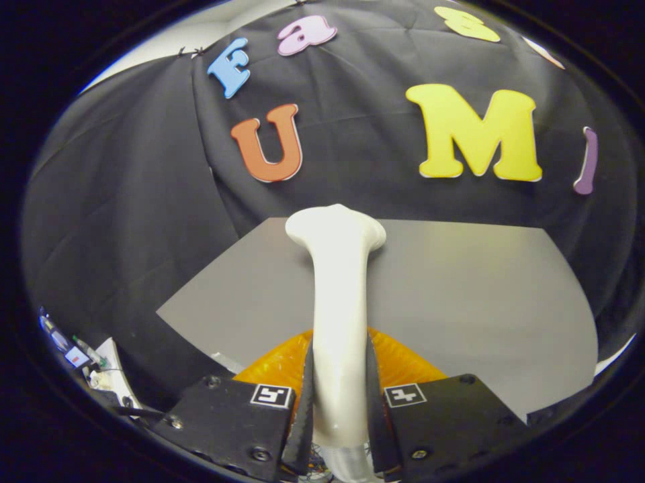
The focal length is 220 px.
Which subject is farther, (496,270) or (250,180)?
(250,180)

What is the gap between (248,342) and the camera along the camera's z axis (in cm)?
18.6

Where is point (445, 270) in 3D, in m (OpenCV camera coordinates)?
(0.139, 0.037, 0.216)

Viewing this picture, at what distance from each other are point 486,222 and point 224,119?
0.98 meters

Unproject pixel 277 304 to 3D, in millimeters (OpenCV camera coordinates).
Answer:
(-51, 80, 228)

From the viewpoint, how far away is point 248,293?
0.25 m

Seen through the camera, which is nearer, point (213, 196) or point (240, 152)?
point (240, 152)

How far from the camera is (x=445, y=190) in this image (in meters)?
0.51

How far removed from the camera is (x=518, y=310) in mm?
136

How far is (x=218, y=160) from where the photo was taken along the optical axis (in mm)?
714

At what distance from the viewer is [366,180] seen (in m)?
0.59

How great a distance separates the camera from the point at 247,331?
0.20 meters

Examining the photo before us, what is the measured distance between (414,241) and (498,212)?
43.6 centimetres

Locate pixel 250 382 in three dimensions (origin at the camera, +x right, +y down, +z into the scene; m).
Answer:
(-0.036, 0.074, 0.075)

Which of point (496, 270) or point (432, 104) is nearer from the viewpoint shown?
point (496, 270)

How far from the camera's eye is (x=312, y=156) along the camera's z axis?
60.6 centimetres

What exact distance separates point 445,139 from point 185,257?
3.156ft

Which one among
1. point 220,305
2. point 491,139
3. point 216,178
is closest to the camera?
point 220,305

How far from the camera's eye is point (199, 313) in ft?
0.77

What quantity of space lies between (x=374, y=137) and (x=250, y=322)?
1.828 feet

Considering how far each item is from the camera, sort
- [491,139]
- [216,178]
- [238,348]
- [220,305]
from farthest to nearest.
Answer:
[216,178] > [491,139] > [220,305] > [238,348]

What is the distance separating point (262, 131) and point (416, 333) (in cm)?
73.7

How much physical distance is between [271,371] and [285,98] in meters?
0.72
